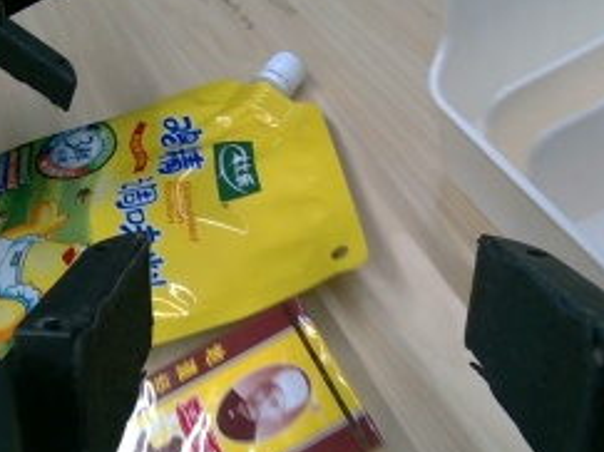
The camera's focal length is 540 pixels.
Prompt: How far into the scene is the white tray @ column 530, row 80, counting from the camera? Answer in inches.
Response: 7.0 in

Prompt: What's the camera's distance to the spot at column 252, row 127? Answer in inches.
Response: 10.1 in

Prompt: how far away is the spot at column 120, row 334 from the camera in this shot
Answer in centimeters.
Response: 7.7 cm

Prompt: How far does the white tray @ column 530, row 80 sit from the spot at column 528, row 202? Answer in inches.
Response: 1.5 in

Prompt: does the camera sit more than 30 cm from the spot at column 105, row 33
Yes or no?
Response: Yes

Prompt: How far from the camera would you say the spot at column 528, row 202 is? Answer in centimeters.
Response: 18.2 cm

